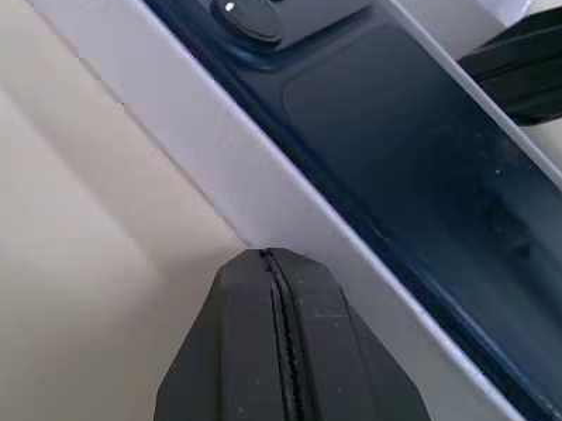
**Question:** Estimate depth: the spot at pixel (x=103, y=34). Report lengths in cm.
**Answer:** The depth is 10.1 cm.

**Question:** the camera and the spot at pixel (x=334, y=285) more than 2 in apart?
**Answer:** Yep

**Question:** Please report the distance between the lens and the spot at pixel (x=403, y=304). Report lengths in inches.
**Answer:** Depth: 3.6 in.

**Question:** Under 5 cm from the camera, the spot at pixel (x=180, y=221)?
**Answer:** Nope

